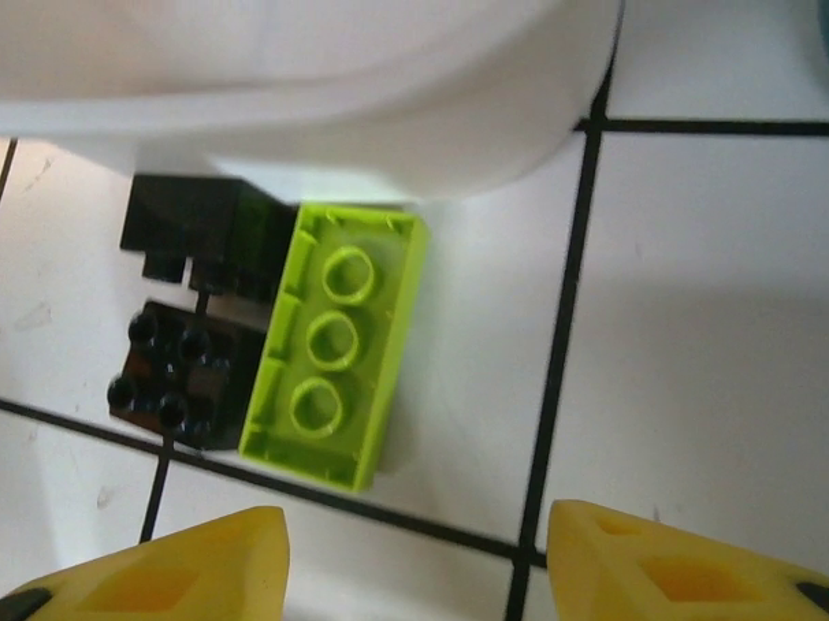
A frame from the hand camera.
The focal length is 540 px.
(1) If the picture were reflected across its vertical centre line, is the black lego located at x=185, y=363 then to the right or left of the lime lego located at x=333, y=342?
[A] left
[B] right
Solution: [B]
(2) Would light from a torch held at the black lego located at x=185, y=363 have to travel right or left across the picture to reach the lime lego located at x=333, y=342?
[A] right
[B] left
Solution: [A]
